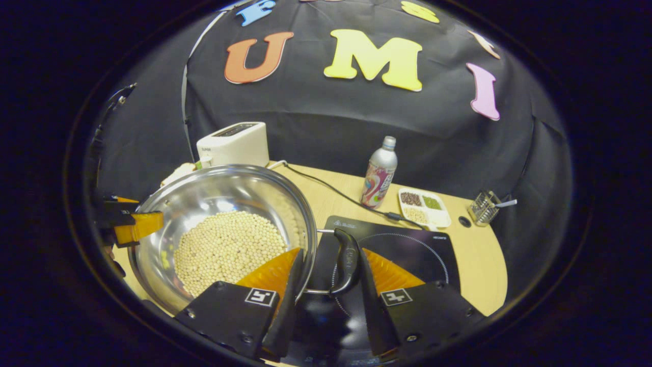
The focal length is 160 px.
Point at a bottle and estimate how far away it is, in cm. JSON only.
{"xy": [379, 173], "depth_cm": 35.7}
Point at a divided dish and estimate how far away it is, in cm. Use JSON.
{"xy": [424, 206], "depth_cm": 40.9}
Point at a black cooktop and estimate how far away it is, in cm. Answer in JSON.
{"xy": [407, 250], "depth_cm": 25.1}
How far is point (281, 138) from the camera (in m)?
0.63
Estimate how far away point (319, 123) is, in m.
0.57
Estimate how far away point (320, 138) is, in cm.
61.2
